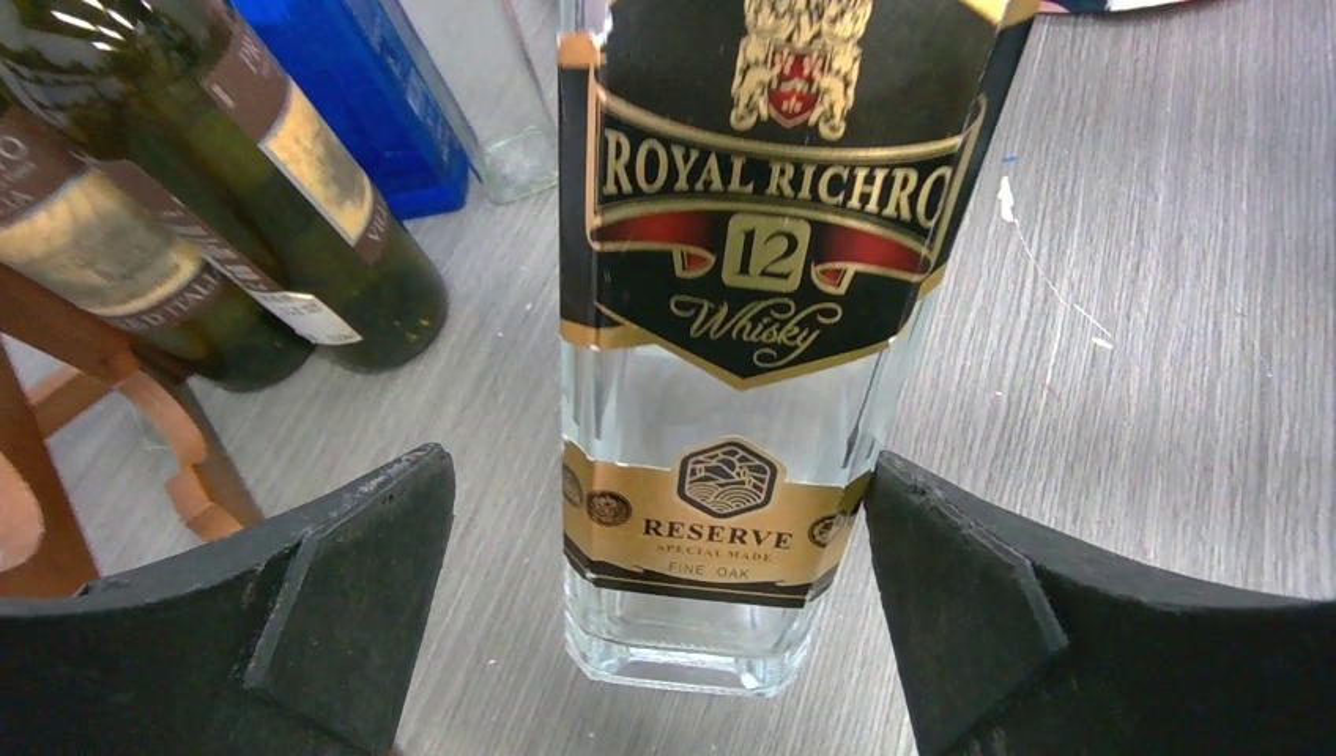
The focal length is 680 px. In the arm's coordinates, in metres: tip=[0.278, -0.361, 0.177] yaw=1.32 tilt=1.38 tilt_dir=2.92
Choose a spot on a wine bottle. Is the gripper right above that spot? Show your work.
Wine bottle: at (85, 243)
Going straight down, the gripper lands at: (729, 605)
Error right in the image ≈ -0.231 m
Error up in the image ≈ 0.118 m
Image right, in the arm's axes = (cos(yaw), sin(yaw)) = (cos(1.32), sin(1.32)) = (0.248, 0.969)
Image up, in the arm's axes = (-sin(yaw), cos(yaw)) = (-0.969, 0.248)
Move = error right × image right + error up × image up = -0.231 × (0.248, 0.969) + 0.118 × (-0.969, 0.248) = (-0.172, -0.195) m
Goal = tip + move = (0.278, -0.361) + (-0.172, -0.195) = (0.106, -0.556) m
Length of the move = √((-0.172)² + (-0.195)²) = 0.260 m
Lined up (within 0.02 m)? 0.260 ≥ 0.02, so no
